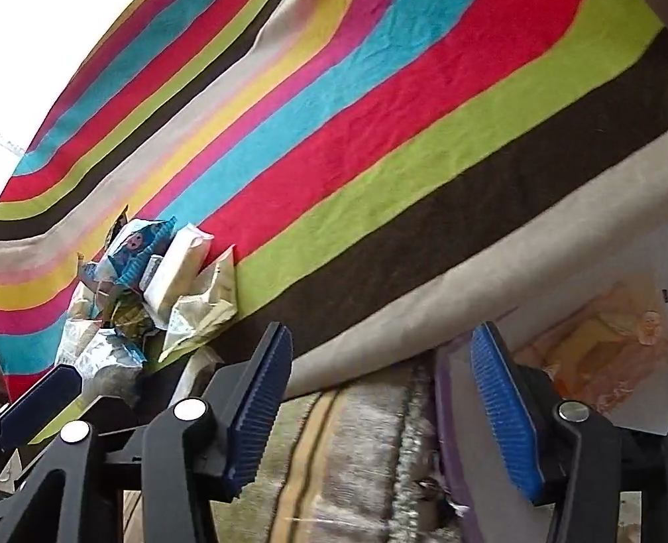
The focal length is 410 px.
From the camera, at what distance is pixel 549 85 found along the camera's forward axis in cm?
17.4

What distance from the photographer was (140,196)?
0.456 m

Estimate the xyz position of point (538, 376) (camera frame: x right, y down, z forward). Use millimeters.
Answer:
(48, 26, 86)

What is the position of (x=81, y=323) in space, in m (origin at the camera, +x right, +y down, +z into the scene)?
(-0.245, 0.056, 0.338)

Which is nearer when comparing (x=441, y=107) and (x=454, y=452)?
(x=454, y=452)

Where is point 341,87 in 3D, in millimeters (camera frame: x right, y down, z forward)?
(4, -138, 284)

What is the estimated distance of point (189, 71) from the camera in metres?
0.497

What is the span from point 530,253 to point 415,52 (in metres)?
0.174

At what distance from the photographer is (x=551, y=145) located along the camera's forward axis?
0.164m

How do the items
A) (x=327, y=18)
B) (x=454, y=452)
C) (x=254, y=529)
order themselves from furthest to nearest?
(x=327, y=18)
(x=454, y=452)
(x=254, y=529)

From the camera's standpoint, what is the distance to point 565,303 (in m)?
0.207

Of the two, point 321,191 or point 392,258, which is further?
point 321,191

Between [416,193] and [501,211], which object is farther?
[416,193]

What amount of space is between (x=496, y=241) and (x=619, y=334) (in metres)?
0.101

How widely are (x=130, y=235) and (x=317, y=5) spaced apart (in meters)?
0.272

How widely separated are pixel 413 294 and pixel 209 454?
0.413 ft

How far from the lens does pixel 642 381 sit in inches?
7.66

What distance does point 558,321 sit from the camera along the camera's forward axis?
0.700 feet

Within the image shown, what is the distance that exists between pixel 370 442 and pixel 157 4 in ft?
2.214

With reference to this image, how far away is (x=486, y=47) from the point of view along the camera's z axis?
20.9 centimetres

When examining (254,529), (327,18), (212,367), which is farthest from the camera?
(327,18)

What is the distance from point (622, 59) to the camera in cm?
14.7

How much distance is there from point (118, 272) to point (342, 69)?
9.99 inches
